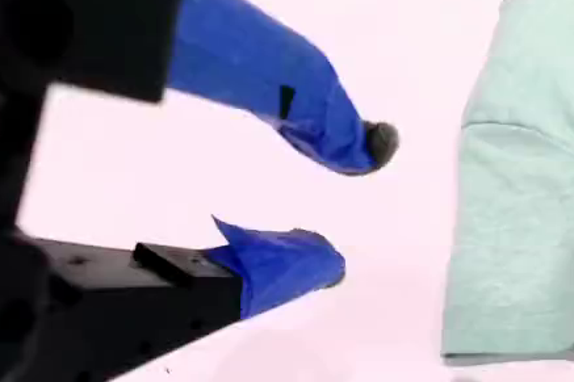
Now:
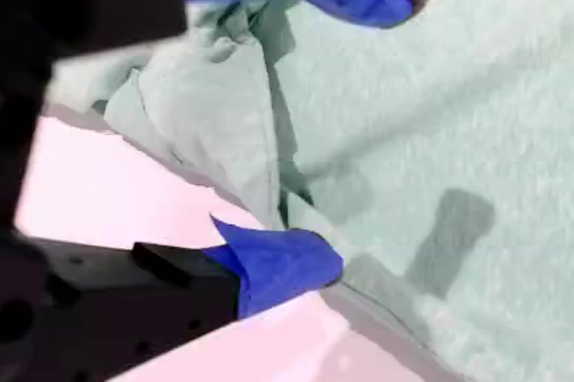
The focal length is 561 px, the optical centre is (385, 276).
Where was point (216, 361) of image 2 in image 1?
out of view
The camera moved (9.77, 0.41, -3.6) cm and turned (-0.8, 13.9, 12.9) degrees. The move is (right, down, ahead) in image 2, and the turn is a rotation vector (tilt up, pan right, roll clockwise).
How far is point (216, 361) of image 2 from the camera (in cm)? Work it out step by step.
In image 1: out of view, so can't triangulate
Depth ≈ 16.3 cm
